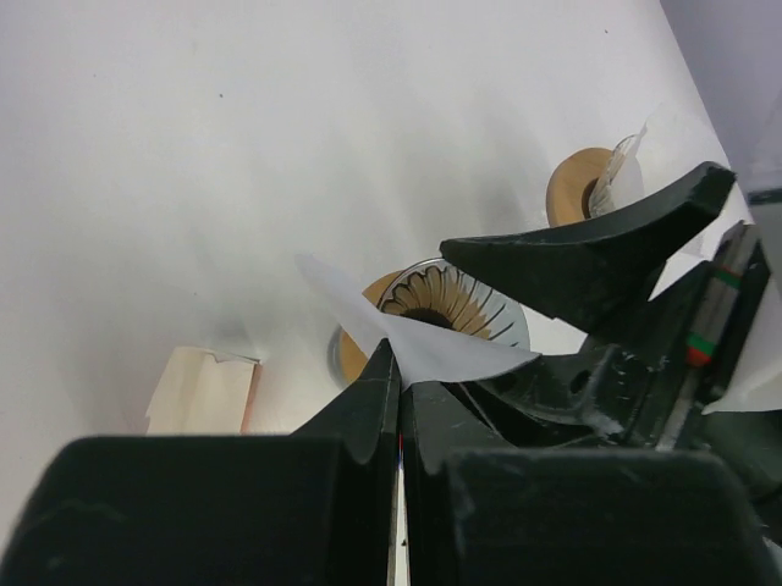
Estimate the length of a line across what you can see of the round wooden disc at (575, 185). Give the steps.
Actual span ≈ 3.8 cm
Edges: (551, 176), (590, 191)
Span in the image = √((590 − 551)² + (191 − 176)²) = 42 px
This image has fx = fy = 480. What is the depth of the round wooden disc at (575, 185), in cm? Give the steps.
Depth = focal length × actual span ÷ span in the image = 480 × 3.8 ÷ 42 = 43.4 cm
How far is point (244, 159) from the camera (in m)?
0.477
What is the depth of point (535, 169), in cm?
58.9
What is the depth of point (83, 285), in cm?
41.4
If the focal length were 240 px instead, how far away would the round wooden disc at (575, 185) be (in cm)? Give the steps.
Depth = focal length × actual span ÷ span in the image = 240 × 3.8 ÷ 42 = 21.7 cm
